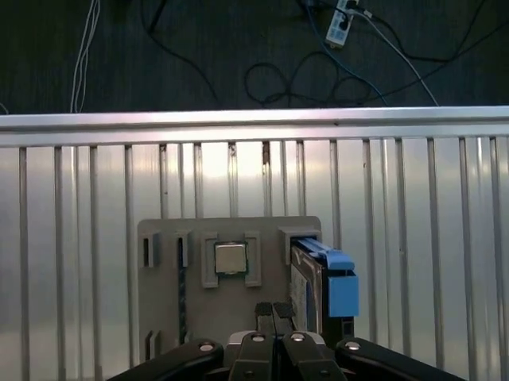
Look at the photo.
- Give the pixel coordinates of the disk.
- (x=305, y=279)
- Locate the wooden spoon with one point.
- not in frame
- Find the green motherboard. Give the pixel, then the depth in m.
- no green motherboard visible
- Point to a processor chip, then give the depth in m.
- (x=231, y=259), 0.344 m
